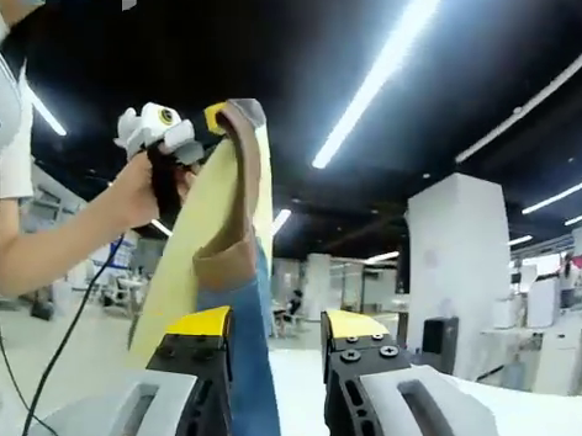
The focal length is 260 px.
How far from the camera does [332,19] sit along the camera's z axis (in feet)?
4.813

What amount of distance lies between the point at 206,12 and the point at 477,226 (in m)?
3.471

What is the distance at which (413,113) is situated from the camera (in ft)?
7.333

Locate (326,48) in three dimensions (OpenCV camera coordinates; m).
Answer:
(0.296, -1.328, 1.735)

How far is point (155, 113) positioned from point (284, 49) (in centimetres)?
194.8

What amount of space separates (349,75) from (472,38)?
1.166 meters

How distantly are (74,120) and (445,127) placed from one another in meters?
4.702

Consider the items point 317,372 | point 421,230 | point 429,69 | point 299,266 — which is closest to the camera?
point 317,372

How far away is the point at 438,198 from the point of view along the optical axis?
2.958m

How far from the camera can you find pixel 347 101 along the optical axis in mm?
2267

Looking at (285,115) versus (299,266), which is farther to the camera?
(299,266)

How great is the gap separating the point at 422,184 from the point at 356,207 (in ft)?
3.768

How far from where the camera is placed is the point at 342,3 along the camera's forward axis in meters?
1.324

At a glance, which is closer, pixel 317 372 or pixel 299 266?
pixel 317 372

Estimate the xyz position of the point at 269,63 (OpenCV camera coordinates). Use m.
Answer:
(-0.172, -1.308, 1.932)

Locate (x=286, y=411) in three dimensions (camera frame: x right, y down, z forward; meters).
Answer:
(-0.004, 0.666, 0.710)

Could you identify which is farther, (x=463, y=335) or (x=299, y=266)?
(x=299, y=266)

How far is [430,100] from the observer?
2.023 metres

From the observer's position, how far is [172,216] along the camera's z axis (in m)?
0.304

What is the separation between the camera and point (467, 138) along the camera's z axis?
2362mm

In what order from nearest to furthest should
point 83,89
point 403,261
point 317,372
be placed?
point 317,372 < point 83,89 < point 403,261

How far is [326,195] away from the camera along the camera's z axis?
401.6 centimetres

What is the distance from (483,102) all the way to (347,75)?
4.688 feet
